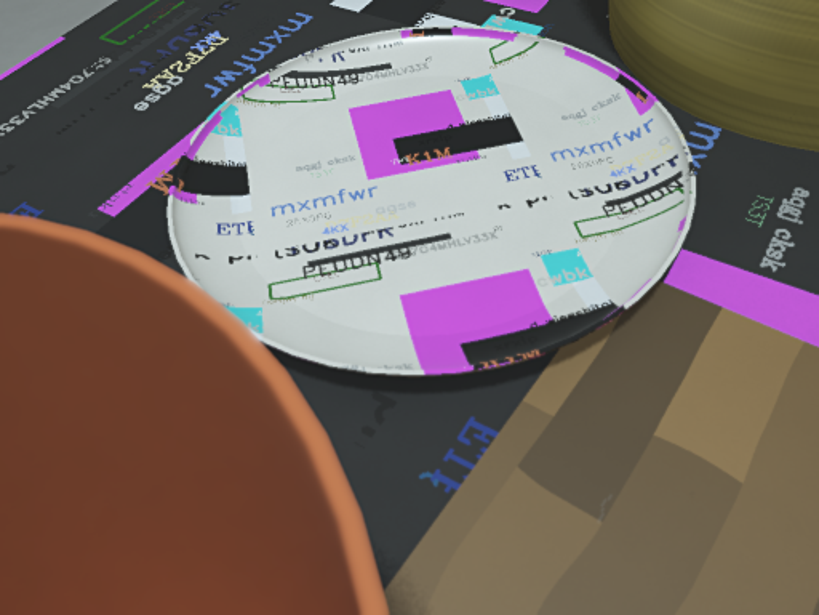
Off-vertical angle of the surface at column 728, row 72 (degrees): 7
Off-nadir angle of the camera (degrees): 40
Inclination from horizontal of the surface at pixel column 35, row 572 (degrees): 85
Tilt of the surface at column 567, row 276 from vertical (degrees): 90
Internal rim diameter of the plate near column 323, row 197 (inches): 6.5
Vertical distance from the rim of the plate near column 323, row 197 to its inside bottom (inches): 0.4
